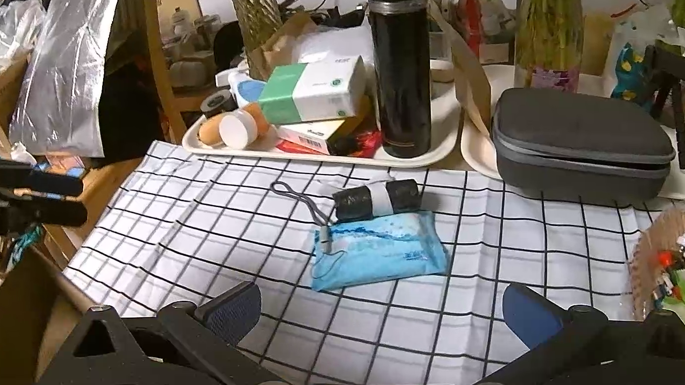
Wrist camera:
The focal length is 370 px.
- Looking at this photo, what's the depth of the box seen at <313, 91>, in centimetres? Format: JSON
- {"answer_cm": 45.2}
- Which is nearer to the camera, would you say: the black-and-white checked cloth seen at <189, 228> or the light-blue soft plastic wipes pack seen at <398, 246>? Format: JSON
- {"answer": "light-blue soft plastic wipes pack"}
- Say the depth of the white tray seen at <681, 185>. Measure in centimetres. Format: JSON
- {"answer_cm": 37.0}
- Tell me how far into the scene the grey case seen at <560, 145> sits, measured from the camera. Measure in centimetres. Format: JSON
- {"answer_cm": 33.8}
